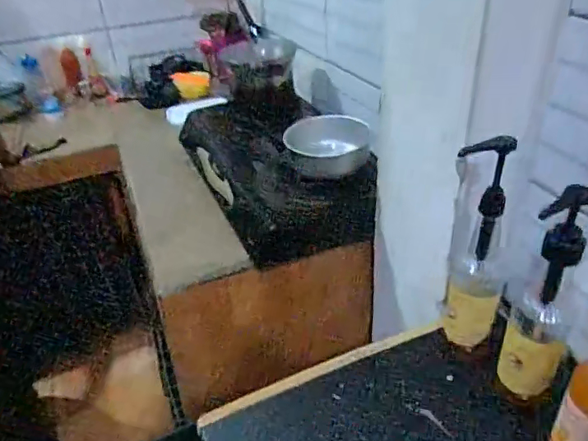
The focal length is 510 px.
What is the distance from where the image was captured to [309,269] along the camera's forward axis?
1.17 metres

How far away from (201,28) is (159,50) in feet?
0.64

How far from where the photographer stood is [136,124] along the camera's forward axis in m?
2.08

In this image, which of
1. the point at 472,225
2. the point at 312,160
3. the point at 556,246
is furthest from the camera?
the point at 312,160

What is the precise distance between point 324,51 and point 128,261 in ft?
3.48

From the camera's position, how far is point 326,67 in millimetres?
1425

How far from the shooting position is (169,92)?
6.738ft

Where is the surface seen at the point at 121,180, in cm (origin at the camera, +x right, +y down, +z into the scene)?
(-63.0, -14.6, 187.1)

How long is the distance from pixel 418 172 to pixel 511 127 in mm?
211

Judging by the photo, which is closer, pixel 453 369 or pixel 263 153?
pixel 453 369

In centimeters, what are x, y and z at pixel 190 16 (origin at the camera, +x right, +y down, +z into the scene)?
(-40.2, -79.0, 199.3)

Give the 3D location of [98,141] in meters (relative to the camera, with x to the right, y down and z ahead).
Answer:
(-0.784, -0.318, 2.053)

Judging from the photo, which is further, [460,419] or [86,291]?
[86,291]

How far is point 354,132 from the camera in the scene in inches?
43.61

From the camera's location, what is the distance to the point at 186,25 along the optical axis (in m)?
2.02

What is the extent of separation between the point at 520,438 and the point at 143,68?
1880 mm

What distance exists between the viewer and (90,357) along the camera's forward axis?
1842 mm

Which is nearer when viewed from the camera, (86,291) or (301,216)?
(301,216)

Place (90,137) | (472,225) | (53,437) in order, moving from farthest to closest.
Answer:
(90,137) > (53,437) > (472,225)

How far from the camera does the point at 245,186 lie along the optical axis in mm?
1187

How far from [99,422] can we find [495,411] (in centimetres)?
147.1

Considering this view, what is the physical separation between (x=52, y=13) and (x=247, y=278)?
1.45 m

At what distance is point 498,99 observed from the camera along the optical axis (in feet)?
2.72
